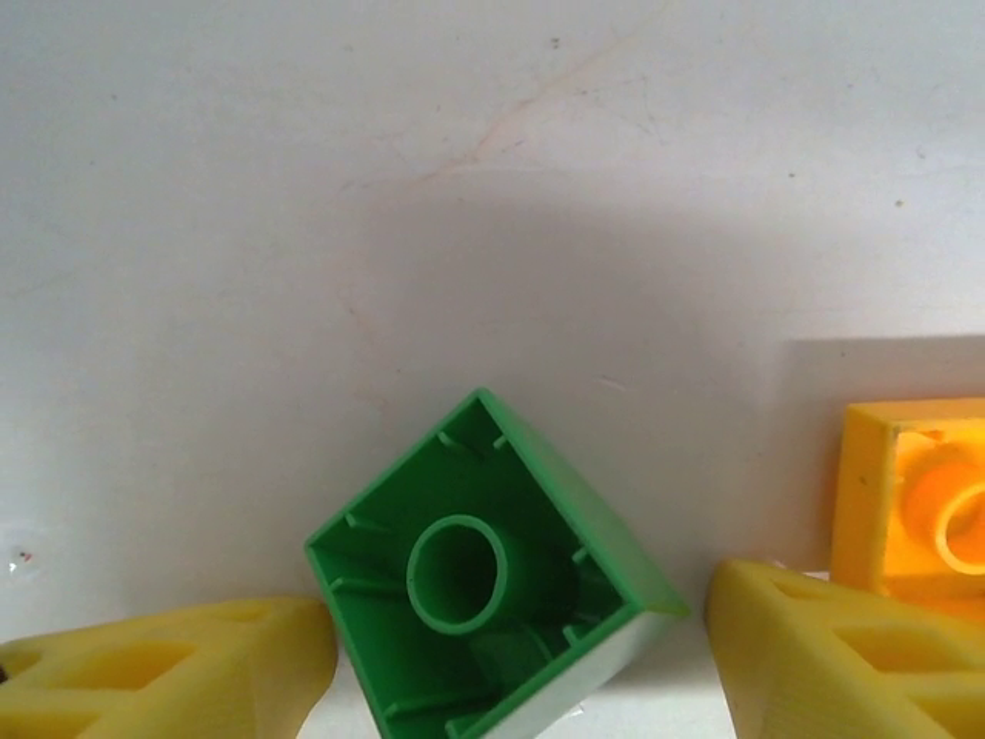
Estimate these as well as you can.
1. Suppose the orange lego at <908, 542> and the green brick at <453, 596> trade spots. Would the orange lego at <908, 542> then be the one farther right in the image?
no
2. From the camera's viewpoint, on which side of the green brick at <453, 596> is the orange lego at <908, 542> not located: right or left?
left
